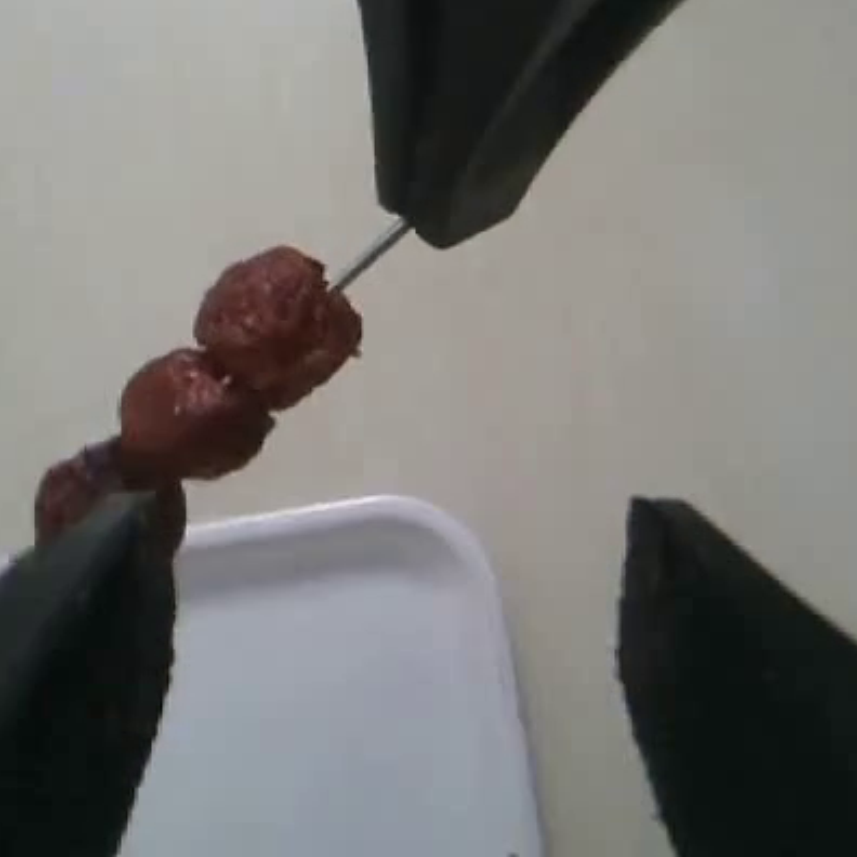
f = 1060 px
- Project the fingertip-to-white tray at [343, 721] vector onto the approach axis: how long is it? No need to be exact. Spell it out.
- thirteen centimetres
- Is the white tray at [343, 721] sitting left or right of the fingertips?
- left
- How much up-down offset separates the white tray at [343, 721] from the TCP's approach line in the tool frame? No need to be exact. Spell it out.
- down fourteen centimetres
